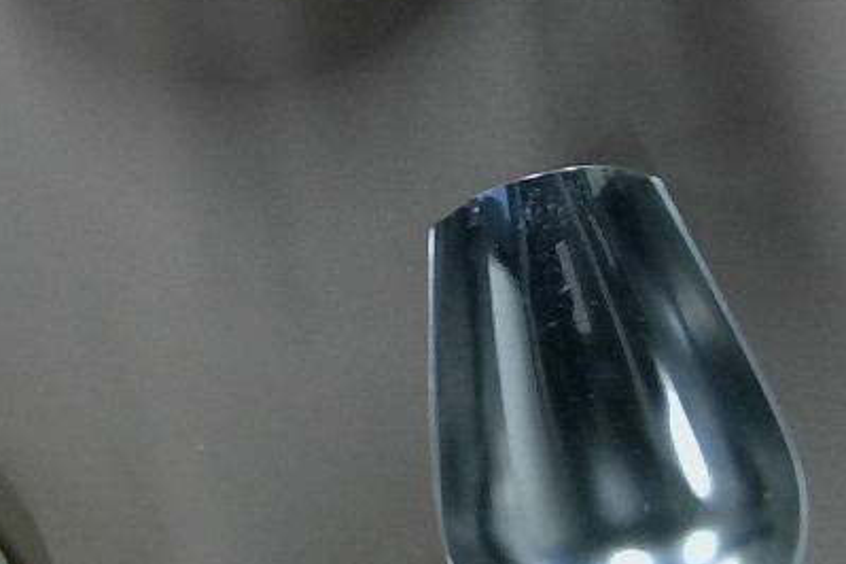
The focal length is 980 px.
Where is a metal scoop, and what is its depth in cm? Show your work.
Location: (622, 501)
Edges: (448, 553), (773, 408)
Size in the image = √((773 − 448)² + (553 − 408)²) = 356 px
Physical size ≈ 9.9 cm
Distance from the camera = focal length × physical size / size in the image = 980 × 9.9 / 356 = 27.3 cm
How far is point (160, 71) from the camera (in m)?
0.34
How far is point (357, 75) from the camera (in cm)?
32.3
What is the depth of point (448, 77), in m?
0.32
